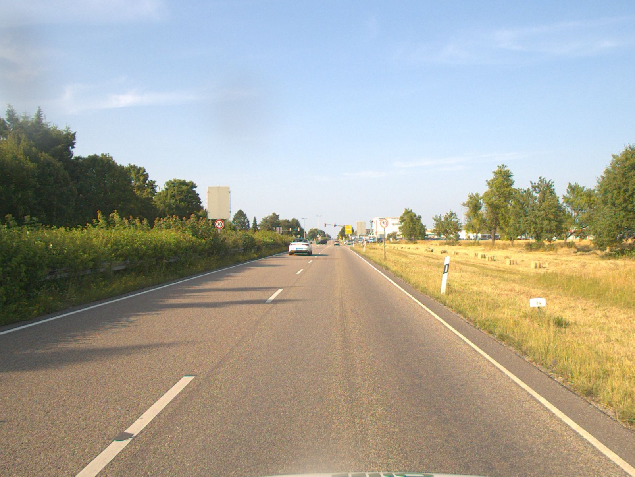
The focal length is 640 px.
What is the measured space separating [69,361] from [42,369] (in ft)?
1.80

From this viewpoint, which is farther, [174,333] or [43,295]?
[43,295]

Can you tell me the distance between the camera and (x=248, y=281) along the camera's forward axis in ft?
72.9

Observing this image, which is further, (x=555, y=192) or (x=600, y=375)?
(x=555, y=192)

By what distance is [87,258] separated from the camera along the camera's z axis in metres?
16.0

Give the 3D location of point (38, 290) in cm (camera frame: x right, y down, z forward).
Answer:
(-609, 109, 1432)

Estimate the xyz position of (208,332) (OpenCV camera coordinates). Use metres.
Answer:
(-1.74, 1.43, 10.31)

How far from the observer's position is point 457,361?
792 centimetres

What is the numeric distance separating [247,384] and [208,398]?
1.91ft

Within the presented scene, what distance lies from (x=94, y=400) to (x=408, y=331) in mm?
5749

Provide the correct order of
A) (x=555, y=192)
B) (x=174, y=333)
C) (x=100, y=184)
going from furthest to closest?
1. (x=555, y=192)
2. (x=100, y=184)
3. (x=174, y=333)

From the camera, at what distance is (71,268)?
16.0 meters

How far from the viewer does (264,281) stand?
2219 cm

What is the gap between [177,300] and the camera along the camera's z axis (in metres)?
15.5

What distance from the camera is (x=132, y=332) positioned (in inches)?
407

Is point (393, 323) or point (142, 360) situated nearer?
point (142, 360)

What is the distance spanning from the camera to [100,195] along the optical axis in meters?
69.7

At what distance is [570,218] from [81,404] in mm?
65915

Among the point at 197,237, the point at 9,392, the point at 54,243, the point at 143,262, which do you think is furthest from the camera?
the point at 197,237

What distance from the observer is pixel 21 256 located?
1259 centimetres

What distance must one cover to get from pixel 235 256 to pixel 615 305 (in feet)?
88.1

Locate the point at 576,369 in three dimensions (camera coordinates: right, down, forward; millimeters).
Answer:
(3052, 1470, 7428)

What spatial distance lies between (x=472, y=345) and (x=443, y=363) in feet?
5.24
